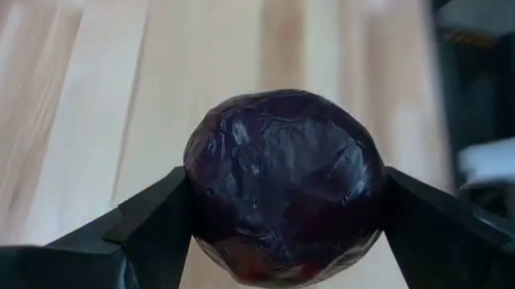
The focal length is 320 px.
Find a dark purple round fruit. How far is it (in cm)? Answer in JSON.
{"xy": [284, 164], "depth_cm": 8.6}
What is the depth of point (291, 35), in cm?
28.1
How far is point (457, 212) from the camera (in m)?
0.072
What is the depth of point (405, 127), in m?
0.286
